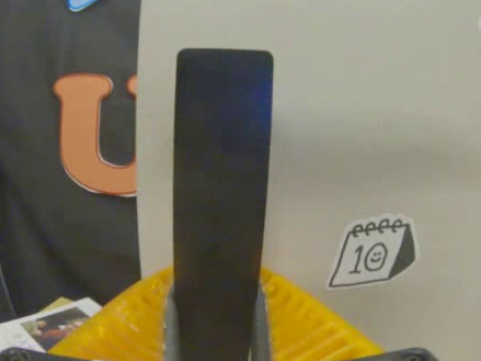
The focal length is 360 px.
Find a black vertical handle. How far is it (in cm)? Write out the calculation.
Pixel: (220, 76)
Opposite edges: (173, 208), (264, 210)
Size in the image = √((264 − 173)² + (210 − 208)²) = 91 px
Actual size ≈ 3.2 cm
Depth = focal length × actual size ÷ size in the image = 360 × 3.2 ÷ 91 = 12.7 cm
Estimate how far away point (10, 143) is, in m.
1.053
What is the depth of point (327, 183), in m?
0.163
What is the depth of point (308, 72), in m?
0.158
